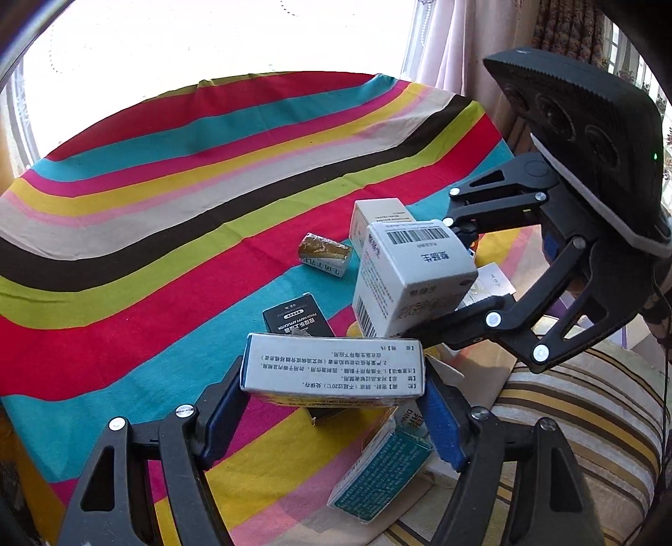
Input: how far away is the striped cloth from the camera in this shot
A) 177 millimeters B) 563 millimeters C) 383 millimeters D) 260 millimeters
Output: D) 260 millimeters
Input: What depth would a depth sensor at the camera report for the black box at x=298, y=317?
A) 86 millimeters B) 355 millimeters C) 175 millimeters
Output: C) 175 millimeters
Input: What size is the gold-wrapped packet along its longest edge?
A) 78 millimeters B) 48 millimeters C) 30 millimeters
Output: B) 48 millimeters
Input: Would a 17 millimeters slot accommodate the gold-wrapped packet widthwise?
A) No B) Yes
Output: A) No
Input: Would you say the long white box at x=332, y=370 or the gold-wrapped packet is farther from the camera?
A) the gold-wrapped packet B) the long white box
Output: A) the gold-wrapped packet
